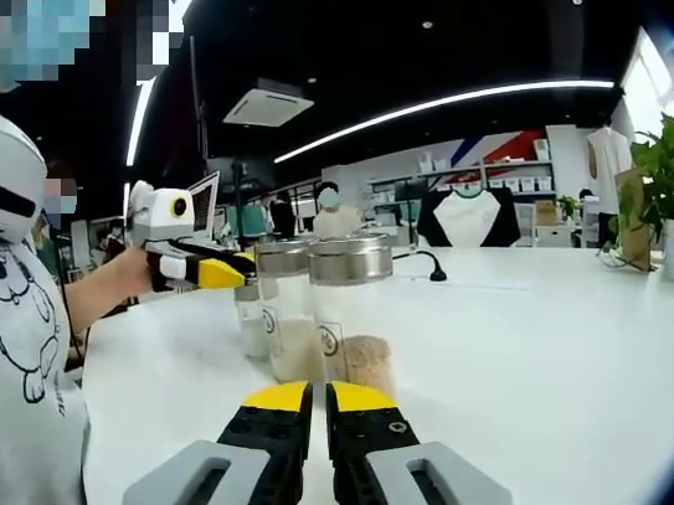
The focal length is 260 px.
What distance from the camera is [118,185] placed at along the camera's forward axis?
155.74 inches

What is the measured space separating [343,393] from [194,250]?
0.900 feet

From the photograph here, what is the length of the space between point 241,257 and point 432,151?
18.066 ft

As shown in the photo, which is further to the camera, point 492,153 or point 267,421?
point 492,153

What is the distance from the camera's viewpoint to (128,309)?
1.577 feet

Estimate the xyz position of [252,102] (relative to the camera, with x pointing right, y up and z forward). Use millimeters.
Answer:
(-999, 1864, 2727)

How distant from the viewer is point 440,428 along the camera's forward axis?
134 mm

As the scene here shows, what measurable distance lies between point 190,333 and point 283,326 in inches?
9.01

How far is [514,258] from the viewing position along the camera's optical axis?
66.2cm

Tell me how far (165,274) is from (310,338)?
0.556 ft

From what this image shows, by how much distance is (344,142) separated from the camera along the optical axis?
5.197 m

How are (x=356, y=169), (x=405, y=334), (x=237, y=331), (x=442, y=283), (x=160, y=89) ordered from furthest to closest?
(x=356, y=169) > (x=160, y=89) > (x=442, y=283) > (x=237, y=331) > (x=405, y=334)

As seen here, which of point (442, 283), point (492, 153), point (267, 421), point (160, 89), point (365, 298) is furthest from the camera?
point (492, 153)

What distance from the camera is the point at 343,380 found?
163 mm

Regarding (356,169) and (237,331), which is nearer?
(237,331)

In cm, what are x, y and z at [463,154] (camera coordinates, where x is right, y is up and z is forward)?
(255.7, 197.3, 457.4)

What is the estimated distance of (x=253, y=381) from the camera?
0.703 feet

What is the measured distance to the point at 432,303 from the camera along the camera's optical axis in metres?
0.390

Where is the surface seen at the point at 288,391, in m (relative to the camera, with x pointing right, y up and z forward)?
(-0.019, -0.056, 0.093)

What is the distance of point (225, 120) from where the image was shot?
3.039 meters

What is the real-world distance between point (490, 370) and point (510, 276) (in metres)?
0.380

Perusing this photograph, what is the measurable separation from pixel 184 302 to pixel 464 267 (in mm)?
703

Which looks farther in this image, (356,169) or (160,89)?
(356,169)
